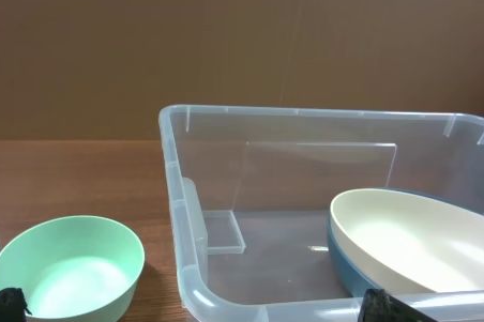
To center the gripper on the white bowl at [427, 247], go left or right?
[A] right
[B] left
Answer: A
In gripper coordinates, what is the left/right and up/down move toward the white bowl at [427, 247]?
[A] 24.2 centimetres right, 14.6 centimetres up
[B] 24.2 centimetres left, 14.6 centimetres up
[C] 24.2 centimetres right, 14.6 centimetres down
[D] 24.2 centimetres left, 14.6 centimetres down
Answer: C
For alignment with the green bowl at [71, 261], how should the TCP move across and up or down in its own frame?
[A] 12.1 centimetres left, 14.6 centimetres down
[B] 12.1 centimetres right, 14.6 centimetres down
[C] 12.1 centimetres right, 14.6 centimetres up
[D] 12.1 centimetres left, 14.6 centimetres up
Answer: A
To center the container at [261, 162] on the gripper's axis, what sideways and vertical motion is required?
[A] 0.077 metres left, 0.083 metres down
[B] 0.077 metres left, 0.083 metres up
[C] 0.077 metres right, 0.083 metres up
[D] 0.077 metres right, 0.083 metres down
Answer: D
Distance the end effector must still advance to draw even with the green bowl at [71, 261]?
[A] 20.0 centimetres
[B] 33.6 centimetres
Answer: A
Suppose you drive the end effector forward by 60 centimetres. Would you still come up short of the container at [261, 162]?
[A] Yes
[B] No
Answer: B
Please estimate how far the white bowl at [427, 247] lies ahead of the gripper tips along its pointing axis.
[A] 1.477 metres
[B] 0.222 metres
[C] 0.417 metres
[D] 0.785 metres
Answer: B
